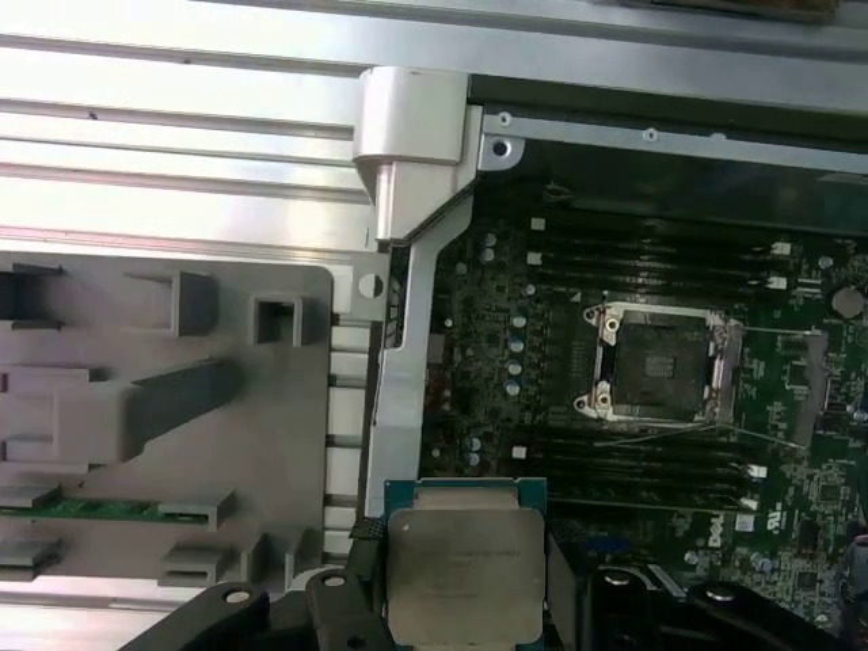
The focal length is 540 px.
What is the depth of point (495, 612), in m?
0.147
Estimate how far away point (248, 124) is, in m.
0.341
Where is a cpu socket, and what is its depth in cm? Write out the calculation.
Location: (667, 358)
Opposite edges: (595, 359), (733, 372)
Size in the image = √((733 - 595)² + (372 - 359)²) = 139 px
Physical size ≈ 8.8 cm
Distance from the camera = focal length · physical size / size in the image = 540 · 8.8 / 139 = 34.2 cm
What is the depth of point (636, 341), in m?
0.334
